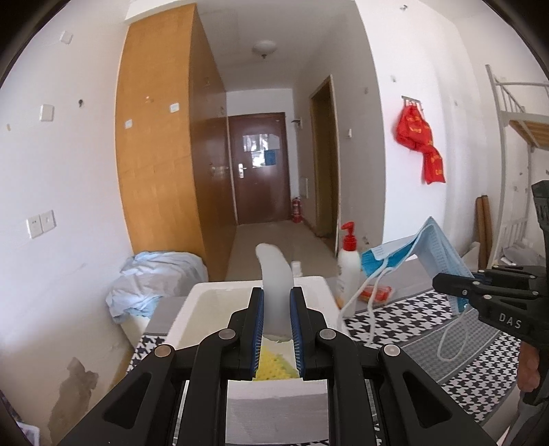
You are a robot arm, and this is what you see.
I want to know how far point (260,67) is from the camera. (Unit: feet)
7.5
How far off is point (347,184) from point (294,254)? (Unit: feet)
3.5
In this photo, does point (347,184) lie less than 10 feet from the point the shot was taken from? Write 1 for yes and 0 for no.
1
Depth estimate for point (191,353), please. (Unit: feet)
0.2
